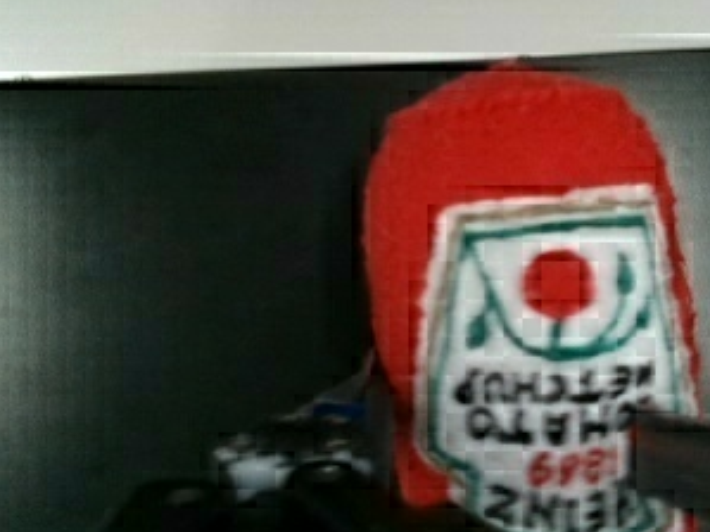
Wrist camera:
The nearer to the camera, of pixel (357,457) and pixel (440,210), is pixel (357,457).
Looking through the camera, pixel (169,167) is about 6 in away.
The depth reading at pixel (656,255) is 5 in.
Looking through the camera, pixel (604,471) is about 5 in away.
